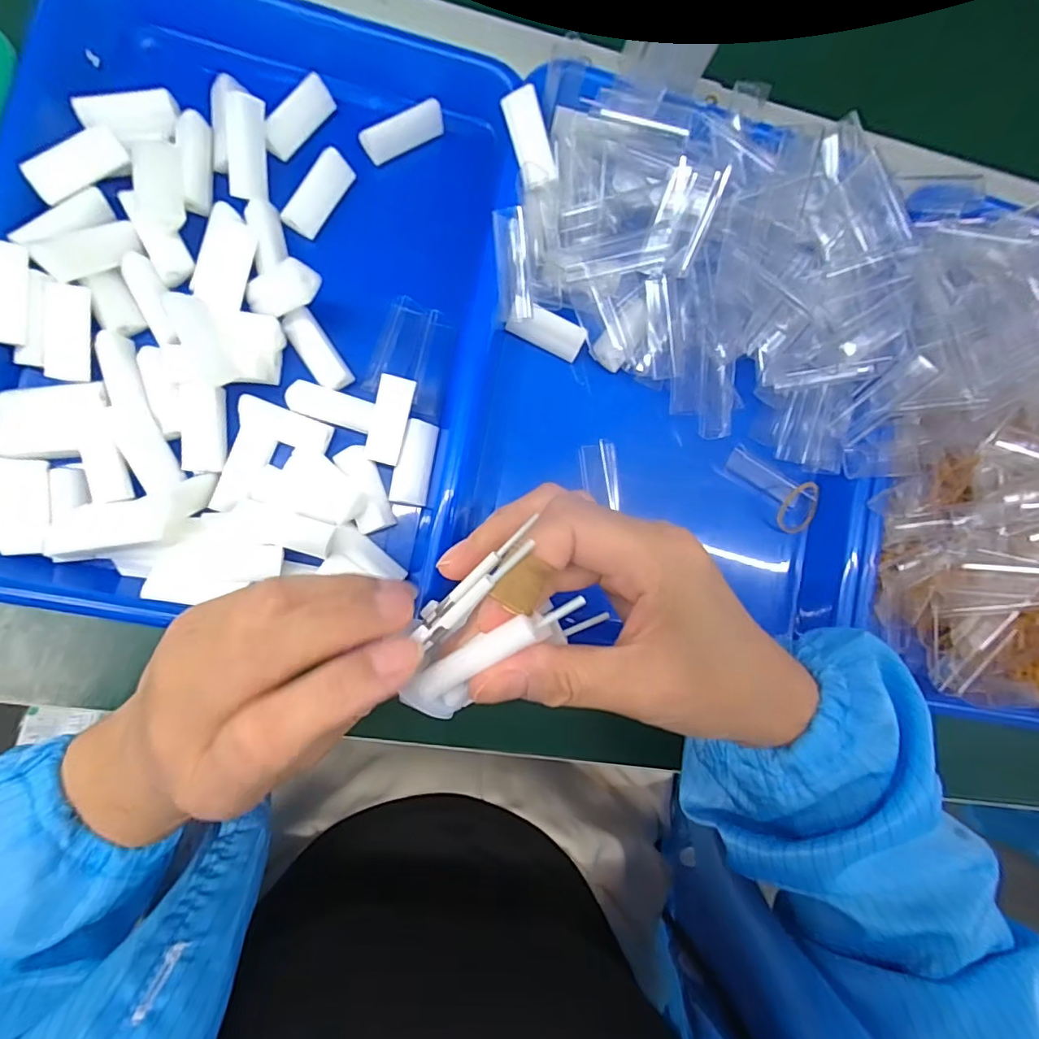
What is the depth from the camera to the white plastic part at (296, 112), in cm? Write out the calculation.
Edges: (327, 87), (267, 150)
True size across the line of sight ≈ 4.8 cm
Apparent size = √((327 - 267)² + (150 - 87)²) = 87 px
Focal length ≈ 520 px
Distance = focal length · true size / apparent size = 520 · 4.8 / 87 = 28.7 cm
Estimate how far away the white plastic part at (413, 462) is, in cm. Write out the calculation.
Edges: (421, 419), (405, 505)
True size across the line of sight ≈ 4.7 cm
Apparent size = √((421 - 405)² + (505 - 419)²) = 87 px
Distance = focal length · true size / apparent size = 520 · 4.7 / 87 = 28.1 cm
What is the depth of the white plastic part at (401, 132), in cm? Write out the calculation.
Edges: (363, 151), (442, 113)
True size across the line of sight ≈ 4.9 cm
Apparent size = √((442 - 363)² + (151 - 113)²) = 88 px
Distance = focal length · true size / apparent size = 520 · 4.9 / 88 = 29.0 cm
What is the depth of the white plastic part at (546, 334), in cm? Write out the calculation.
Edges: (508, 319), (578, 354)
True size across the line of sight ≈ 4.5 cm
Apparent size = √((578 - 508)² + (354 - 319)²) = 78 px
Distance = focal length · true size / apparent size = 520 · 4.5 / 78 = 30.0 cm
